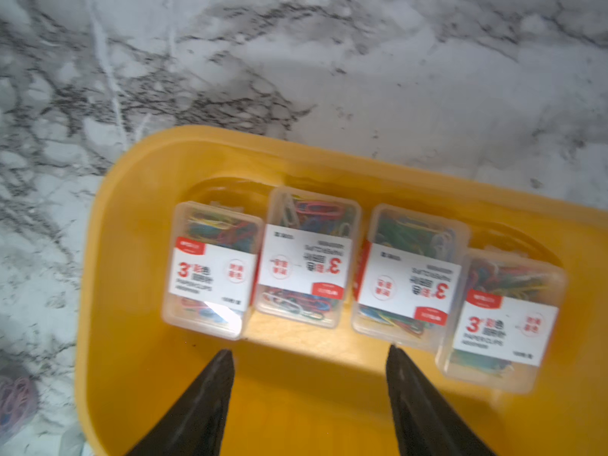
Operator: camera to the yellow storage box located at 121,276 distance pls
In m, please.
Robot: 0.128 m
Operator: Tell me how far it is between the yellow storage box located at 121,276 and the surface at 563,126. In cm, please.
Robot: 25.9 cm
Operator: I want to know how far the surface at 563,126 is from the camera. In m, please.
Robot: 0.147 m
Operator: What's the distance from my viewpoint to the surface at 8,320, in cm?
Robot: 19.9 cm
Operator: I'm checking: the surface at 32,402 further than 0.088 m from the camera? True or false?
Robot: True
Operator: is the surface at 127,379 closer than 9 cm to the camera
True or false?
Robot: False
